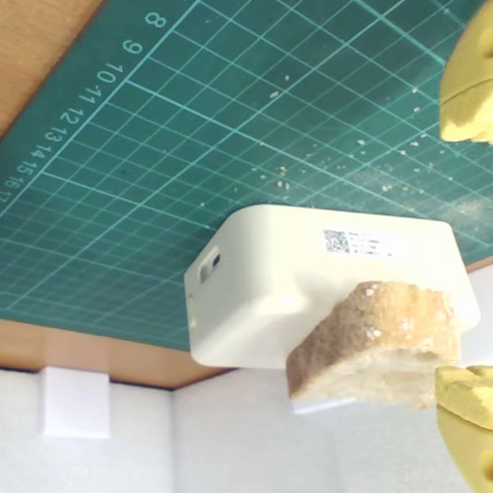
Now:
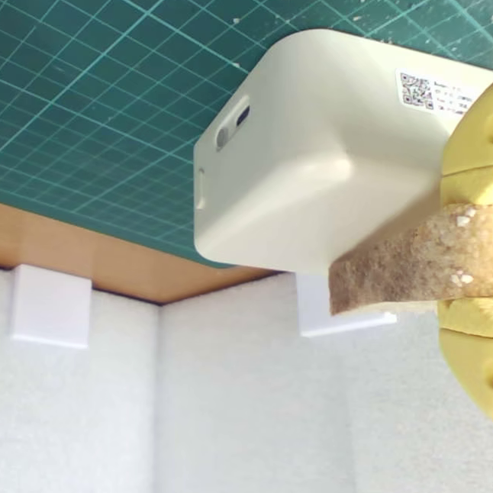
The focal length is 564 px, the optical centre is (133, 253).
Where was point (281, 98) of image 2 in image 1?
[240, 255]
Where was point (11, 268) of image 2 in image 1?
[38, 370]
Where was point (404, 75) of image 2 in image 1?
[326, 231]
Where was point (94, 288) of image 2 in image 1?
[111, 381]
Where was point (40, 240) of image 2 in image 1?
[64, 347]
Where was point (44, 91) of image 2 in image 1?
[68, 251]
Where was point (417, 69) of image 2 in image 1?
[335, 224]
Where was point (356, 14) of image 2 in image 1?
[284, 195]
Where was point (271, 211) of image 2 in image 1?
[244, 333]
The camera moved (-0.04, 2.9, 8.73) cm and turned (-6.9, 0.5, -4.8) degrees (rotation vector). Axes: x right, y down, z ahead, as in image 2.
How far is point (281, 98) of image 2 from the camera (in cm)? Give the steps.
Match in image 1: (240, 255)
Lens distortion: small
Corrected for the turn = (240, 255) rotated by (6.9, -0.5, 4.8) degrees = (238, 196)
Parallax in y = 196 - 98 = 98 px
Pixels from centre = 196 - 253 = -57 px
Depth = (focal length * move down - pixels from centre * move ahead) / parallax = (564 * 2.9 - (-57) * 8.73) / 98 = (1635.6 - (-497.61)) / 98 = 2133.21 / 98 = 21.8 cm
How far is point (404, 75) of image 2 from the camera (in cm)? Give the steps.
Match in image 1: (326, 231)
Lens distortion: small
Corrected for the turn = (326, 231) rotated by (6.9, -0.5, 4.8) degrees = (327, 179)
Parallax in y = 179 - 75 = 104 px
Pixels from centre = 179 - 253 = -74 px
Depth = (focal length * move down - pixels from centre * move ahead) / parallax = (564 * 2.9 - (-74) * 8.73) / 104 = (1635.6 - (-646.02)) / 104 = 2281.62 / 104 = 21.9 cm
